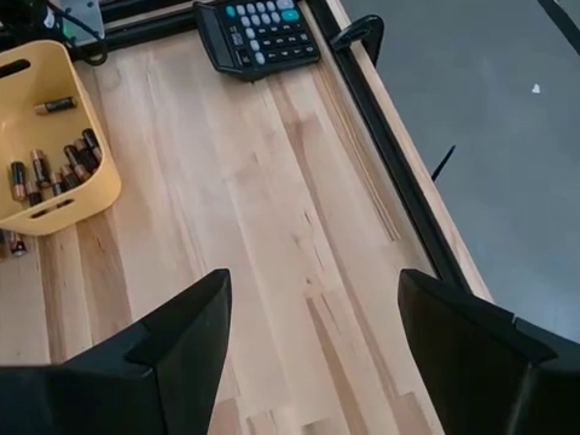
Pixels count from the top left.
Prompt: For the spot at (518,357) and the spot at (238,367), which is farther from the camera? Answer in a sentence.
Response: When the spot at (518,357) and the spot at (238,367) are compared by camera distance, the farther is the spot at (238,367).

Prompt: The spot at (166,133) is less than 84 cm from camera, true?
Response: yes

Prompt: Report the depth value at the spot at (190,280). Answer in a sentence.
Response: Seen from the camera, the spot at (190,280) lies at a depth of 41.9 cm.

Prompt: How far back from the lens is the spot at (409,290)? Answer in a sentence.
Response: The range from the camera to the spot at (409,290) is 10.0 cm.

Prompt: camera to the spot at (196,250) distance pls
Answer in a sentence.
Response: The camera sees the spot at (196,250) at a depth of 43.1 cm.

